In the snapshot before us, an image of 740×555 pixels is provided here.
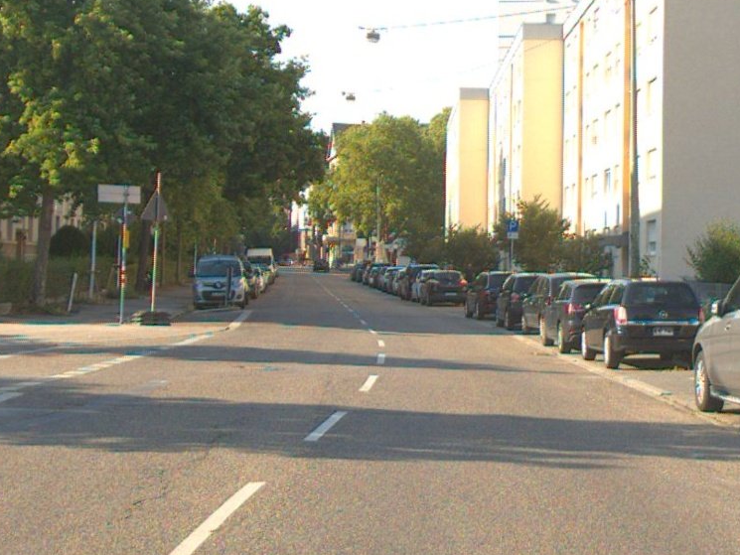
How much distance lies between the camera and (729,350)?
58.1 ft

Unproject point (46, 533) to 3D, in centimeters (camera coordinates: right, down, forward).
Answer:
(-186, 141, 946)

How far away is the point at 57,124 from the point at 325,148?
28.1 metres

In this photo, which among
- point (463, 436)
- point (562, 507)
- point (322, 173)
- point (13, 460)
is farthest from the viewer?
point (322, 173)

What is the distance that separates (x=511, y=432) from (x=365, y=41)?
3896 cm

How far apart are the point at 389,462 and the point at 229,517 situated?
3242 millimetres

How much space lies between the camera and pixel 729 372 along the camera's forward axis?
1780cm

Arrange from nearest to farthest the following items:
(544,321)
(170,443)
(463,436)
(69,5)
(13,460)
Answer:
(13,460) → (170,443) → (463,436) → (544,321) → (69,5)

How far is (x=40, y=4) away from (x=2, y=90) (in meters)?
2.52

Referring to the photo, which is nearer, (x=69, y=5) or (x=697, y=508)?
(x=697, y=508)

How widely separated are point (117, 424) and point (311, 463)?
3.62m

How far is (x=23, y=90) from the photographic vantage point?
42418 mm

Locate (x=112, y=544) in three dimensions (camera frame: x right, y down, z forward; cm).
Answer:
(-141, 140, 899)

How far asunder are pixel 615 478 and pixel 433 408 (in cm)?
608

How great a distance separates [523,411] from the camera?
18282 millimetres

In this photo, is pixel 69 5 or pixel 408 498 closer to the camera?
pixel 408 498

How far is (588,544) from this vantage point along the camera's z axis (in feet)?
30.0

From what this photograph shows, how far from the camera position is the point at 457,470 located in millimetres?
12686

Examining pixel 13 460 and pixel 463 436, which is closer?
pixel 13 460

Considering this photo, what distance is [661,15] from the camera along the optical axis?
205ft

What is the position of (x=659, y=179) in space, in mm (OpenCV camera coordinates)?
(11466, -3733, 63044)

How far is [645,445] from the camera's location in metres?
15.0

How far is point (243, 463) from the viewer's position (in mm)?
12861
